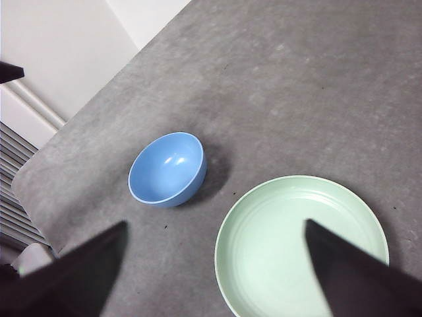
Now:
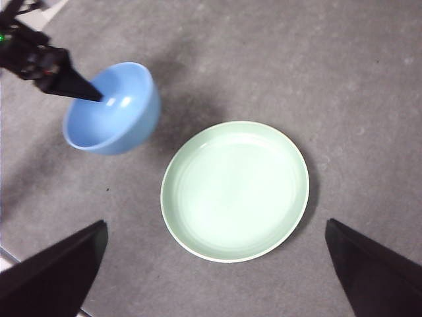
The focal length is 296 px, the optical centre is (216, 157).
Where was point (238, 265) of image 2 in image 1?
out of view
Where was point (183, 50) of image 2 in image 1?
[256, 90]
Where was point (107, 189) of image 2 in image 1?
[166, 226]
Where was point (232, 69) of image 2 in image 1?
[306, 114]
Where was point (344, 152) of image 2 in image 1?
out of view
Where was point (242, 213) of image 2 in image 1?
[303, 284]
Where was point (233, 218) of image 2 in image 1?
[291, 288]
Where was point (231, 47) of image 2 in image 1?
[308, 90]
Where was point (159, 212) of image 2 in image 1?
[212, 263]
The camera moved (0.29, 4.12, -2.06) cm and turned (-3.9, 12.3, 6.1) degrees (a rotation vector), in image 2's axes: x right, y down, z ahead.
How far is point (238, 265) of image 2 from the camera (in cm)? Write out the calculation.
Match in image 1: out of view, so can't triangulate
Estimated depth ≈ 36.8 cm
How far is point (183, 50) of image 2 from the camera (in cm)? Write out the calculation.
Match in image 1: (256, 90)
Lens distortion: small
Without the rotation = (256, 90) rotated by (3.9, -12.3, -6.1) degrees = (184, 68)
Disparity in y = 68 − 50 = 18 px
Pixels from centre = 68 − 157 = -89 px
Depth = (focal length × move down − pixels from centre × move ahead) ÷ disparity = (296 × 4.12 − (-89) × (-2.06)) ÷ 18 = (1219.52 − 183.34) ÷ 18 = 1036.18 ÷ 18 = 57.6 cm
